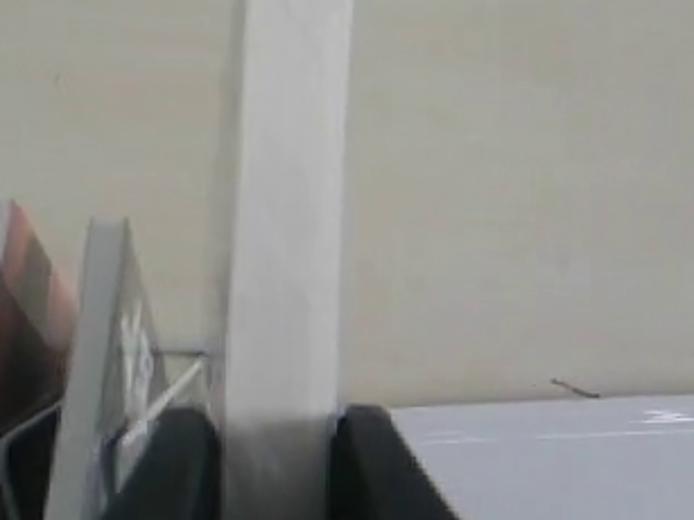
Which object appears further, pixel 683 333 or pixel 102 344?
pixel 683 333

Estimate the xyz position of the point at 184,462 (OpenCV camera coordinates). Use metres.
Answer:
(-0.015, 0.018, 0.102)

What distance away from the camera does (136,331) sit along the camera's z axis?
1.180 feet

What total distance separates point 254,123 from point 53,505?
0.214m

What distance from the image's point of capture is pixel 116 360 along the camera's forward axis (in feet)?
1.087

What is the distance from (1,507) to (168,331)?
8.33 inches

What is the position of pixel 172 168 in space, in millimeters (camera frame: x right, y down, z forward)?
(-91, -48, 578)

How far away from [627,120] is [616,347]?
12.3 centimetres

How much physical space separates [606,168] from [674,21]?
98 mm

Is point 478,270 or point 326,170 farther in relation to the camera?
point 478,270

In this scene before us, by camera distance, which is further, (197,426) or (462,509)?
(462,509)

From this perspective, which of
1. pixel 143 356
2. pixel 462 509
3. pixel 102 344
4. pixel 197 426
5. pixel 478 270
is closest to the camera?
pixel 197 426

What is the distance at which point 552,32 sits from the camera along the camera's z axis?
0.603 meters

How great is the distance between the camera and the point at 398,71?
597mm

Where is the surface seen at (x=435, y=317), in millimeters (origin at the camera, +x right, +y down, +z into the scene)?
(42, 27, 541)

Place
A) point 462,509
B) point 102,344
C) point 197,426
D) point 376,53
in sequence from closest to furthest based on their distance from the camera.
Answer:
1. point 197,426
2. point 102,344
3. point 462,509
4. point 376,53

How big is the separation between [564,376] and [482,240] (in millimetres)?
77

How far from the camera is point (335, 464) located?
10.7 cm

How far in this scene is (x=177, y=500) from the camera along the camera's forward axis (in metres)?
0.095

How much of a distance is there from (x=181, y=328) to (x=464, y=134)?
0.581 feet

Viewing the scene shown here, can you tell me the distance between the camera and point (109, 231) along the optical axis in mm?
335

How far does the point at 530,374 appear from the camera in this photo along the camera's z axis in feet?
1.733

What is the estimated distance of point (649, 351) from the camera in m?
0.531
